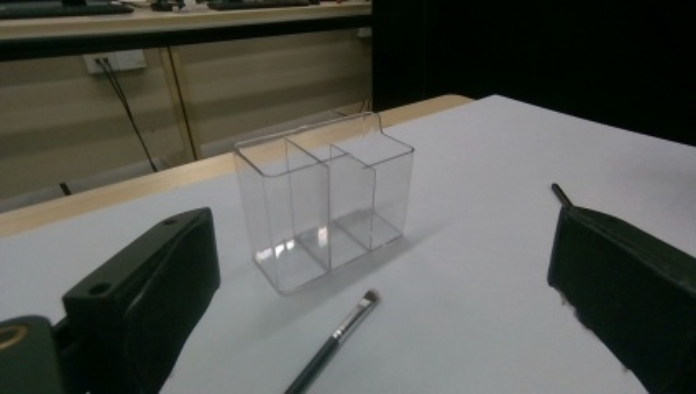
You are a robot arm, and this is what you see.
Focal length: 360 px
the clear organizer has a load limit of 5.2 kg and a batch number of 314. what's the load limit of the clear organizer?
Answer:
the clear organizer's load limit is 5.2 kg.
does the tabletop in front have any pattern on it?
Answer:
no, its surface is plain with no pattern.
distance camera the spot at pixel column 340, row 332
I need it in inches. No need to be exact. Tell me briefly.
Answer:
The camera is 9 in from the spot at pixel column 340, row 332.
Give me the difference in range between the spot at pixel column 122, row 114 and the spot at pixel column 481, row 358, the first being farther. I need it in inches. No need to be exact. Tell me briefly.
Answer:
About 41 in.
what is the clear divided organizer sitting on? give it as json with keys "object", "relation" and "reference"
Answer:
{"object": "clear divided organizer", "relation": "on", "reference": "table"}
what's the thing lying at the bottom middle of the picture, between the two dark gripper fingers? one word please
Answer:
brush
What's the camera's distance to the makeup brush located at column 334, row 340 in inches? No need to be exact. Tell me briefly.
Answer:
The makeup brush located at column 334, row 340 sits about 9 in away.
